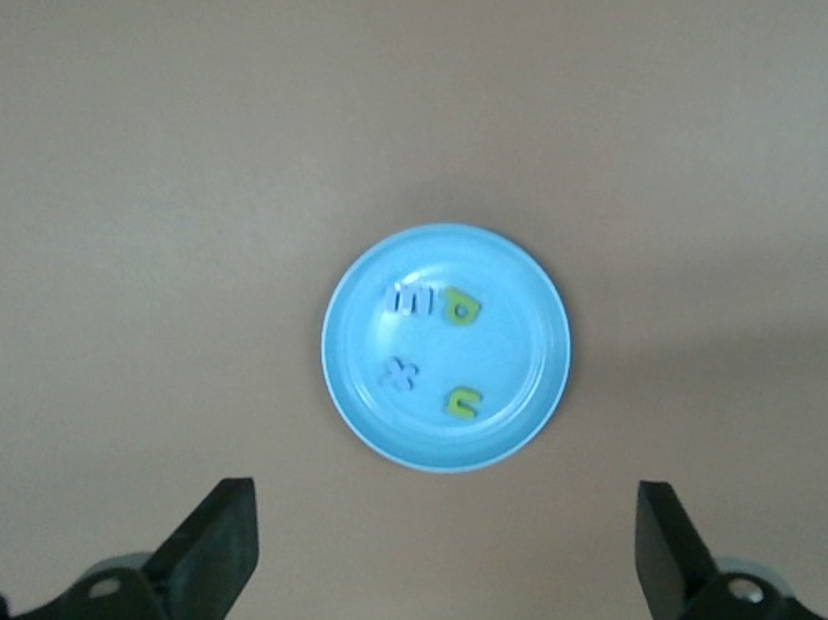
(1) For the blue plate located at [445, 329], what's the left/right correction for the gripper?
Solution: Left by 0.024 m
(2) How far past the fingertips, in the pointing direction, is the blue plate located at [445, 329]?
Solution: 0.373 m
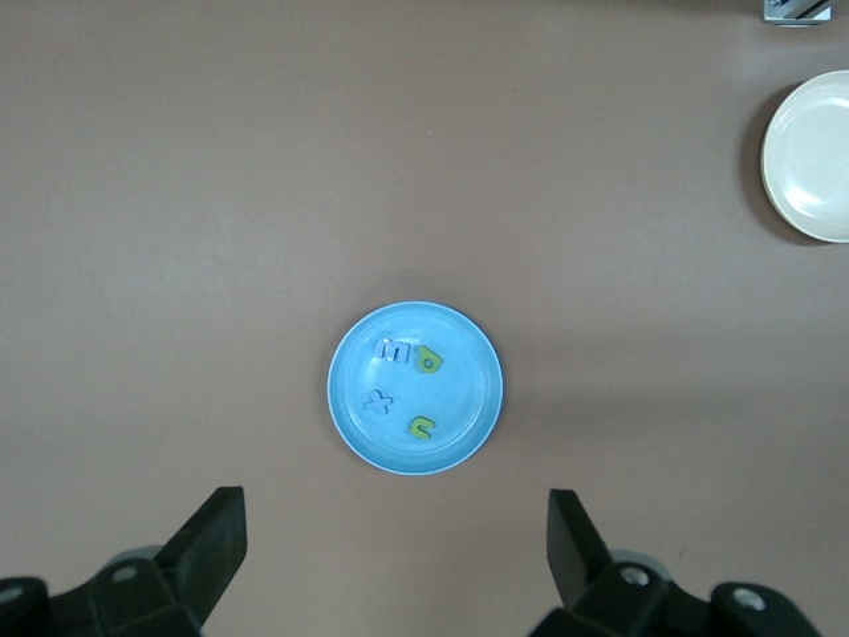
(3) How far past the fingertips, in the pointing direction, is the blue plate located at [414, 378]?
Solution: 0.438 m
